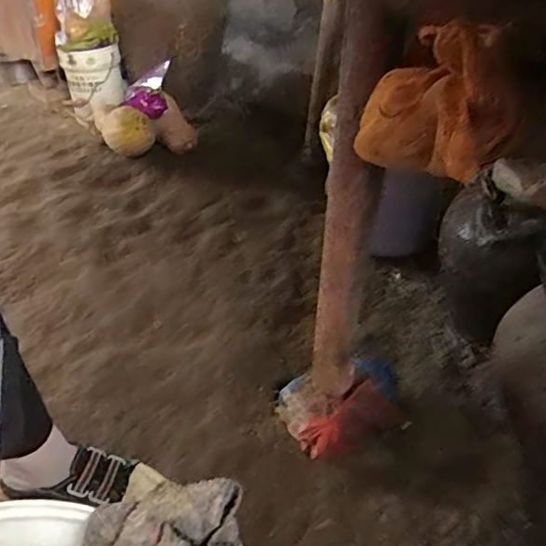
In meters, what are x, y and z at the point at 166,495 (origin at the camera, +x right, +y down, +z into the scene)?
(-0.072, 0.151, 0.376)

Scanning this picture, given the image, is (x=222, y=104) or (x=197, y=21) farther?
(x=222, y=104)

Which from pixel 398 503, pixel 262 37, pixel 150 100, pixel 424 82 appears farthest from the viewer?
pixel 262 37

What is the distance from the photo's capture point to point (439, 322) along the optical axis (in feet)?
3.406

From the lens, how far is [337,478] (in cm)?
77.5

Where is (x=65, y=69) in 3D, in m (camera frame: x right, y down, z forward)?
(-0.623, -0.612, 1.660)

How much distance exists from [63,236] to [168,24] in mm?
756

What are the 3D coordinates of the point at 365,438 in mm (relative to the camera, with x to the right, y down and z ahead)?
(145, 259, 856)

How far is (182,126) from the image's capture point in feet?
5.075

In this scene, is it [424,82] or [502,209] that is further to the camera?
[502,209]

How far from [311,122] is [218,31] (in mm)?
522

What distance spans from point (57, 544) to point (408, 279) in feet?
2.777

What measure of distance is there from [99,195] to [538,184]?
1024 millimetres

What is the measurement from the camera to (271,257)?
1.196 meters

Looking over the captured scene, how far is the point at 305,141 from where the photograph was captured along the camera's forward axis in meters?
1.523

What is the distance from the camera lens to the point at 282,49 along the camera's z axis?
1634 mm

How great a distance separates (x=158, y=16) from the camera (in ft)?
5.178

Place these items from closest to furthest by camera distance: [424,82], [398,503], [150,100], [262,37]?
[424,82], [398,503], [150,100], [262,37]

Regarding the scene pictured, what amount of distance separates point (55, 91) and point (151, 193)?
67.7 centimetres

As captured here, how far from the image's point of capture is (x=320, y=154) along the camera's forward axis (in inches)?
57.73

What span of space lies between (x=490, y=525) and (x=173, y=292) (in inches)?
27.10

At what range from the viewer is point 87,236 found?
117.3 centimetres

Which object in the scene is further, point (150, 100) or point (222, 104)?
point (222, 104)
